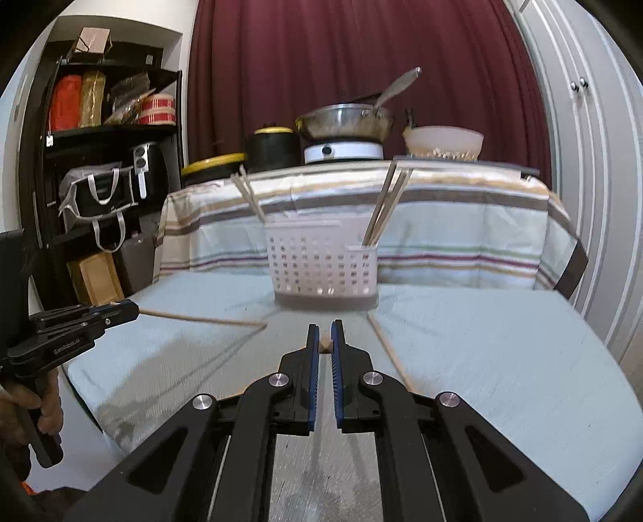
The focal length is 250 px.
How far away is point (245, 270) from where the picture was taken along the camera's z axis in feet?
2.377

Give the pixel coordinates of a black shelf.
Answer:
[101,161]

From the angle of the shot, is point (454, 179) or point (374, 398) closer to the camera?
point (374, 398)

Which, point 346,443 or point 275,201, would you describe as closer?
point 346,443

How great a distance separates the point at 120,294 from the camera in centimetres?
76.0

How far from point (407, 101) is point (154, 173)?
1190mm

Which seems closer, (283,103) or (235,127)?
(283,103)

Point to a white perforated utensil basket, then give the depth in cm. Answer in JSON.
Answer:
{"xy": [324, 261], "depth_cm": 38.8}

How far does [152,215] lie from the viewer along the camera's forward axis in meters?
0.956

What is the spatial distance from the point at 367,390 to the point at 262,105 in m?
1.332

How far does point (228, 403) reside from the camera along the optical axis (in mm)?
66

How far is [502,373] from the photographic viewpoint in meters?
0.217

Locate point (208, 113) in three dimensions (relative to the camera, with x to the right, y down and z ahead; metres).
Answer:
(-0.643, -0.881, 1.058)

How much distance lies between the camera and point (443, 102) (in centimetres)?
78.6

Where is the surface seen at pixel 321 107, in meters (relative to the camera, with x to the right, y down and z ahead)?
(-0.009, -0.755, 0.953)

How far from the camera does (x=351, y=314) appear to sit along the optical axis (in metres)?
0.390

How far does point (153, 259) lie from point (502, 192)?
4.121ft

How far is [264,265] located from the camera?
0.693 meters

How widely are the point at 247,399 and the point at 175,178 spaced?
52.60 inches
